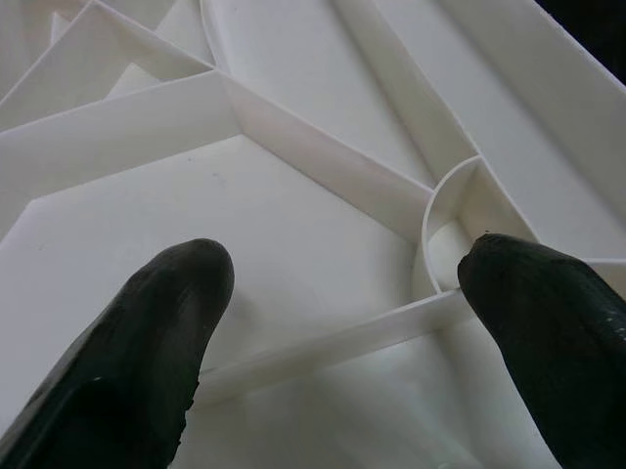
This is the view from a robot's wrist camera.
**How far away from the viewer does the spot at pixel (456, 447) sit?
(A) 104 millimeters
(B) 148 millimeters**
A

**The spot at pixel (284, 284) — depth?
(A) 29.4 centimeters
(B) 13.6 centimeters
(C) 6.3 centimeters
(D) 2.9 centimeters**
B

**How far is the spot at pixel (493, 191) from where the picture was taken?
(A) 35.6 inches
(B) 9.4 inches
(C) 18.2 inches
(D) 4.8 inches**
D

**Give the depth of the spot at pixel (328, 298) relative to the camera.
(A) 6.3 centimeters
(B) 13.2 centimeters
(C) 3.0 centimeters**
B

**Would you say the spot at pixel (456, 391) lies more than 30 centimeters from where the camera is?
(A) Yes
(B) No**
B

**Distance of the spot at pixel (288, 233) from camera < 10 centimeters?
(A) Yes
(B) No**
B

